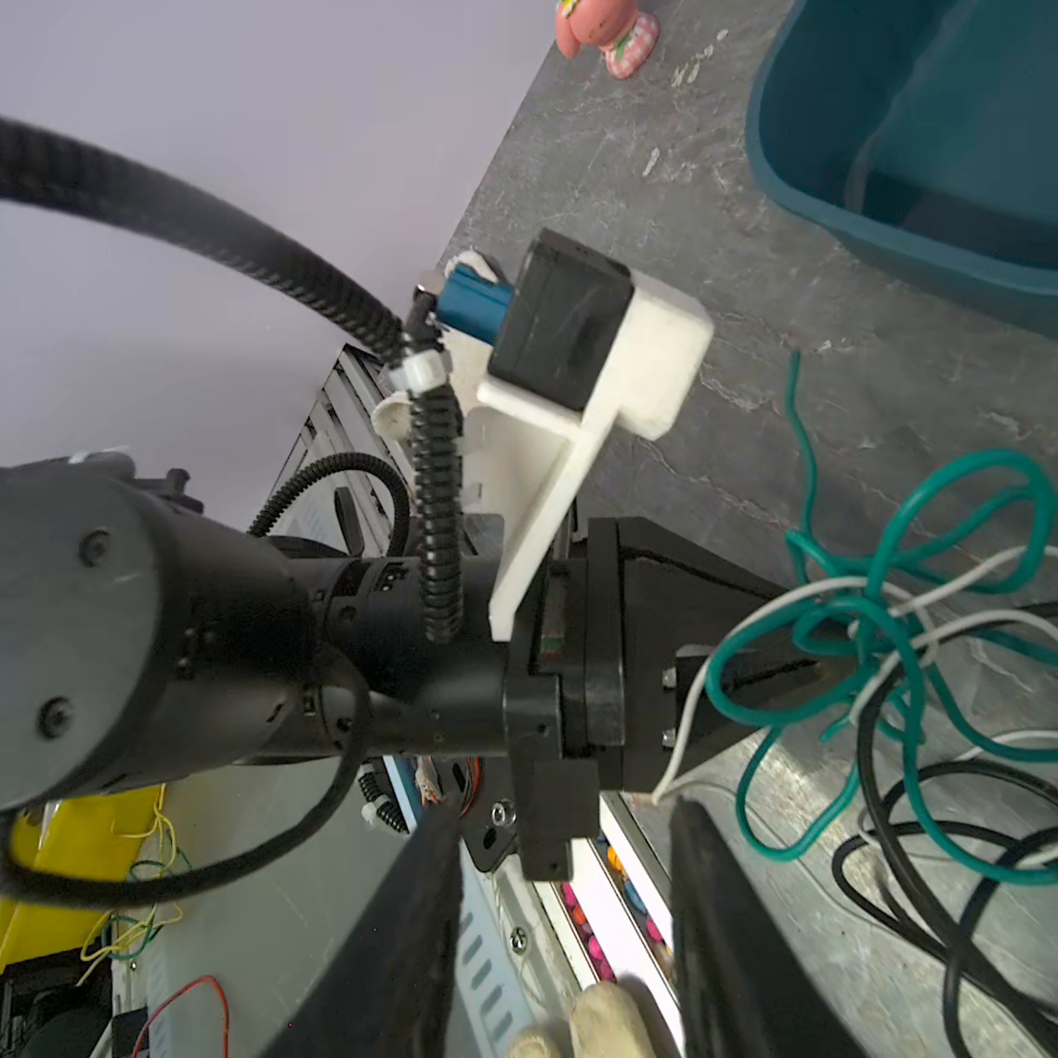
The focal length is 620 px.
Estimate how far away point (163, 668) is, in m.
0.110
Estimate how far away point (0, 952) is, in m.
0.582
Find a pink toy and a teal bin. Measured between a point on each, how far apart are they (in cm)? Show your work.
Pink toy: pixel (599, 19), depth ~ 35.0 cm
Teal bin: pixel (1002, 115), depth ~ 22.4 cm
Difference in the image plane ~ 18.2 cm
Depth difference = 35.0 - 22.4 = 12.6 cm
Distance = sqrt(difference in the image plane**2 + depth difference**2) = sqrt(18.2**2 + 12.6**2) = 22.1 cm
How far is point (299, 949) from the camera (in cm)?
40.7
